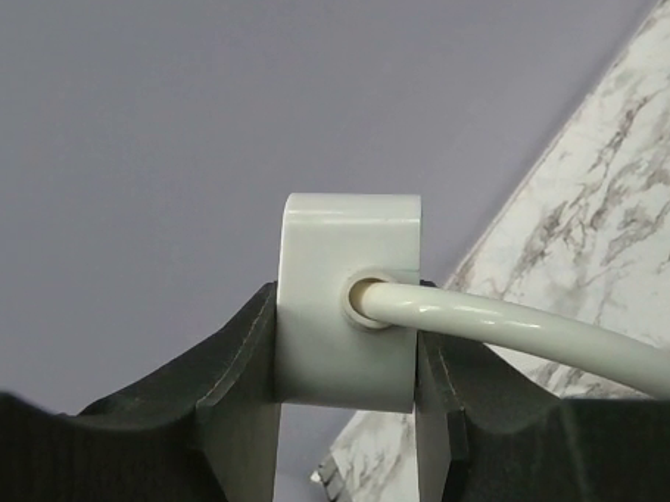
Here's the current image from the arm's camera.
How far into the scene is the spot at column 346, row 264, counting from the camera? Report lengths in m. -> around 0.127 metres
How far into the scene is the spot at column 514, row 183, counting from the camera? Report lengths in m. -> around 0.711 metres
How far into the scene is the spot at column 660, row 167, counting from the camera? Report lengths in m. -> around 0.556 metres
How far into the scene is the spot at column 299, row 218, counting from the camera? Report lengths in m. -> around 0.130 metres
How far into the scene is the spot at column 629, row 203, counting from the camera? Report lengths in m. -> around 0.568 metres
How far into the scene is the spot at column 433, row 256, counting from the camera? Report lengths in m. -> around 0.726 metres
